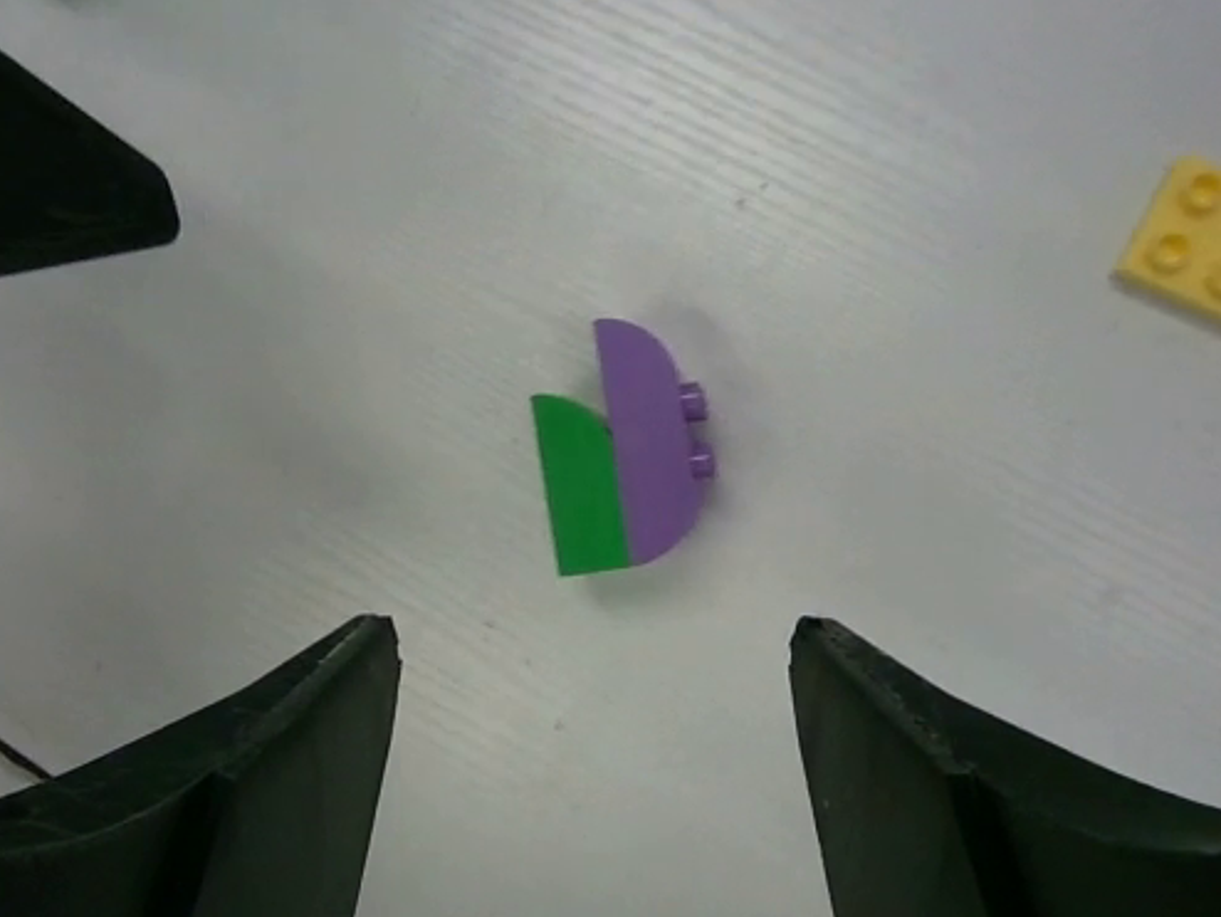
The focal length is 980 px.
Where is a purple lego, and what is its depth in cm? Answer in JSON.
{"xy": [661, 463], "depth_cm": 24.4}
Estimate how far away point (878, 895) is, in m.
0.10
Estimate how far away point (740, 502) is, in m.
0.27
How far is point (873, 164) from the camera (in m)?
0.26
